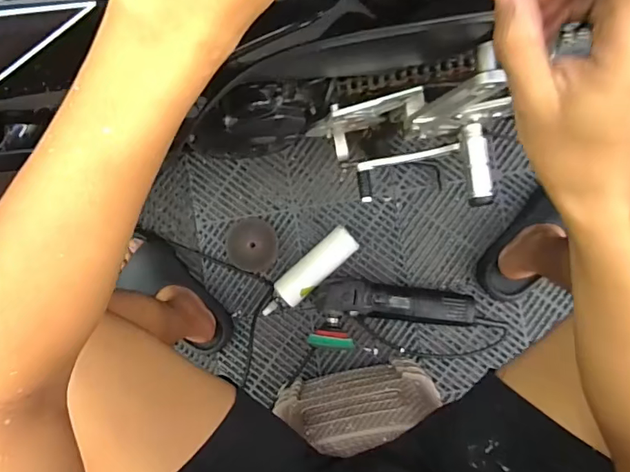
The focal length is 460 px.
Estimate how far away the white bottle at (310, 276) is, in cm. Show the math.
Opposite edges: (263, 314), (350, 234)
Physical span: about 22.6 cm
Span in pixels = sqrt((350 - 263)^2 + (314 - 234)^2) = 118 px
Distance = focal length * physical span / span in pixels = 460 * 22.6 / 118 = 88.1 cm
